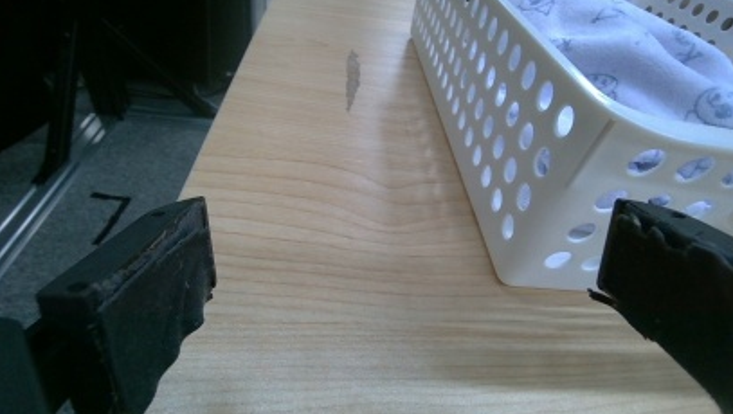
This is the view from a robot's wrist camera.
Please verify whether the lens is less than 70 millimetres from the basket at pixel 524,143.
Answer: No.
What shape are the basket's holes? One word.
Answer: Oval
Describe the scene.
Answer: A white plastic basket with holes in its sides sits on a light wood-grain surface, holding a pale cloth with printed drawings. Two dark, worn gripper fingers reach in from the left and right edges. To the left, below the surface, there is a grey floor with a black mark on it and some dark framework.
Compute the depth of pixel 60,222 in camera coordinates.
Answer: 903 millimetres from the camera.
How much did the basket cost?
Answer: Can't tell from the photo.
